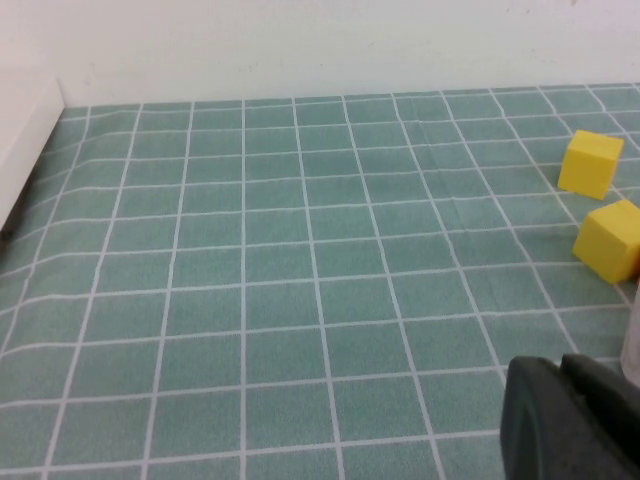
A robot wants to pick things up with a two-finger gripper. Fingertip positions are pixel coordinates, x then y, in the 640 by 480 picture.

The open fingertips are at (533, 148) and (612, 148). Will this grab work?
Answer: No

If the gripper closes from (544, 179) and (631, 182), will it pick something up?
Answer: Yes

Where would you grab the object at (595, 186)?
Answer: [[549, 165], [625, 185]]

